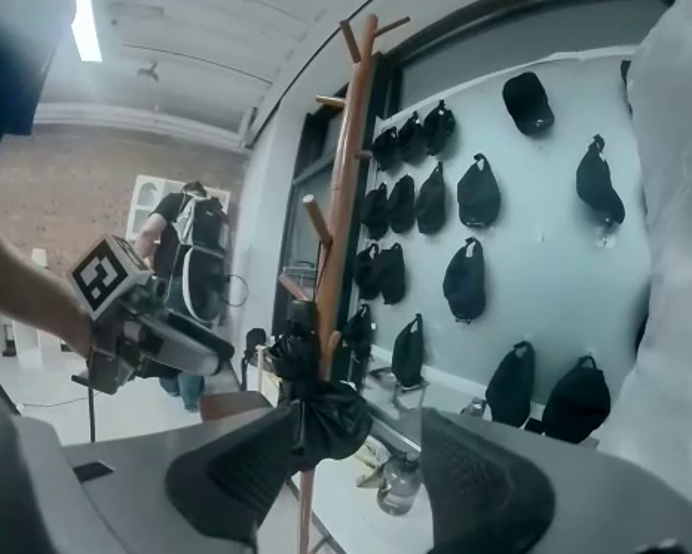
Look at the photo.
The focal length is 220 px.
Please determine whether the spot at pixel 440,275 is closer to the camera than the spot at pixel 373,149.

yep

Let me know the depth of the spot at pixel 272,260. [centimeters] Roughly is fine.

189 cm

Is the spot at pixel 358,360 nearer than 58 cm to the camera or not?

nope

